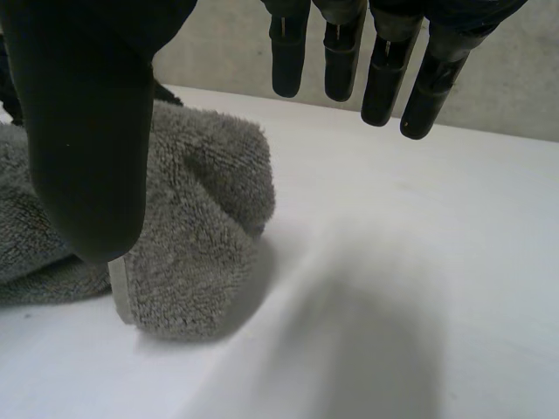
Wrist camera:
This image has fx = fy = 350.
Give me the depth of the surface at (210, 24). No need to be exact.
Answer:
It's about 82cm away.
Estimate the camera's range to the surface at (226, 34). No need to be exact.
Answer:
Roughly 81cm.
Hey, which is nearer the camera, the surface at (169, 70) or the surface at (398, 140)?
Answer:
The surface at (398, 140) sits closer.
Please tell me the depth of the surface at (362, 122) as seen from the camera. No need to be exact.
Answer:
Approximately 68cm.
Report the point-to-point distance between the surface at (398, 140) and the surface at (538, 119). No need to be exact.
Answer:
About 26cm, straight-line.
